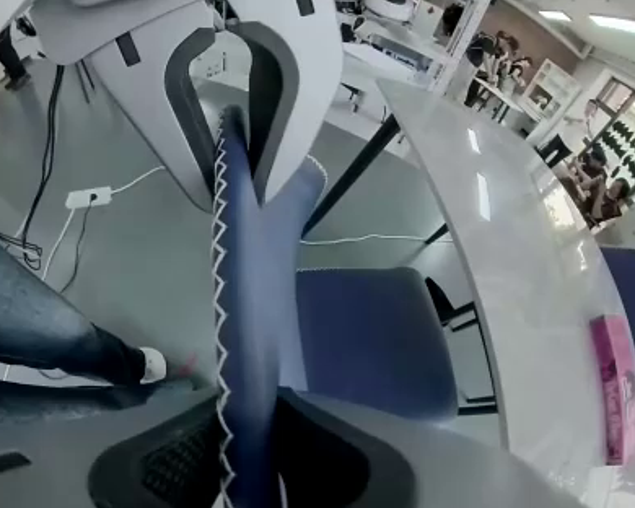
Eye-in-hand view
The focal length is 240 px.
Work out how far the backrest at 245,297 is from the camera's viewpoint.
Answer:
Roughly 4 inches.
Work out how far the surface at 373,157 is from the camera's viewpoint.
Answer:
Roughly 28 inches.
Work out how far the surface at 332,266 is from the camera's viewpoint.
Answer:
Roughly 46 inches.
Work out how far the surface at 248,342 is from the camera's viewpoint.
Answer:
Roughly 4 inches.
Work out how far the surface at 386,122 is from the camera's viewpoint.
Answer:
Roughly 24 inches.
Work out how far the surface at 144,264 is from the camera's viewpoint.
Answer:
Roughly 34 inches.
